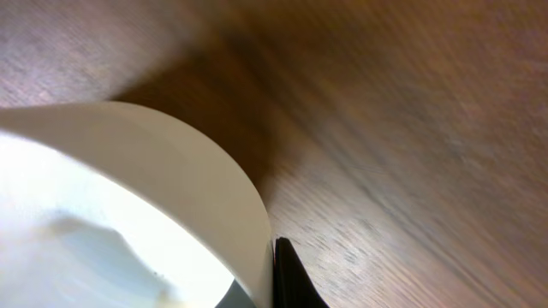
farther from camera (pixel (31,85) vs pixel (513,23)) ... pixel (31,85)
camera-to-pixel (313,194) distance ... 10.9 cm
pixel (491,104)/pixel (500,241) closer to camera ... pixel (491,104)
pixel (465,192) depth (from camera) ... 10.1 cm
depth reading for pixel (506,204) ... 10.2 cm
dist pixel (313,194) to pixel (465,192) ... 5.5 cm
